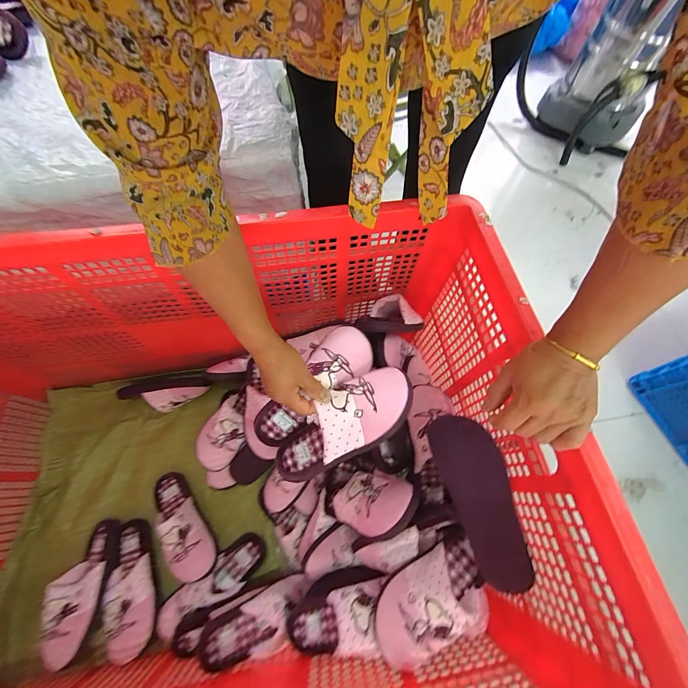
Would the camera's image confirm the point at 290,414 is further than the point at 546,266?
No

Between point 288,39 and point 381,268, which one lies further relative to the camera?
point 381,268

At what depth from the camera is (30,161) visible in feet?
1.592

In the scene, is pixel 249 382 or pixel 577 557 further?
pixel 249 382

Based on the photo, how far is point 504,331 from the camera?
0.428 meters

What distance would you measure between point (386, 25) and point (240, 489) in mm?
839

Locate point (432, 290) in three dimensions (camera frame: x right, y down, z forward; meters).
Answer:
(0.191, -0.116, 0.659)

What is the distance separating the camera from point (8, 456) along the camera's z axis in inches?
26.66

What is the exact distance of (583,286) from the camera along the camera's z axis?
301mm

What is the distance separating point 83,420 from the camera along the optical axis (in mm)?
803

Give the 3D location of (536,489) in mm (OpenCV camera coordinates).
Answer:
(257, 194, 407)

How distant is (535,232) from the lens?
5.212 ft

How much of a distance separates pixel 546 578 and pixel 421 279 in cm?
51.3

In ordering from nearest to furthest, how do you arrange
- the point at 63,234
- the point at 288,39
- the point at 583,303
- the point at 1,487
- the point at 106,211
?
the point at 288,39, the point at 583,303, the point at 63,234, the point at 106,211, the point at 1,487

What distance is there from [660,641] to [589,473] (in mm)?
138

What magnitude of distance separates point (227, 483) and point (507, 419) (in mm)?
650

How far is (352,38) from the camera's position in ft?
0.572

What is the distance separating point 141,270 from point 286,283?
231mm

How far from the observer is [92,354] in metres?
0.677

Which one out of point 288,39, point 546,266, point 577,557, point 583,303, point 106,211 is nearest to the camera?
point 288,39

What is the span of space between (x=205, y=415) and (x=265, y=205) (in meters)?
0.564

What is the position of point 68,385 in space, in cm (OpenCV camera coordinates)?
(-71.2, 10.8, 78.9)

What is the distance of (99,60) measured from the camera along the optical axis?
19.2 centimetres
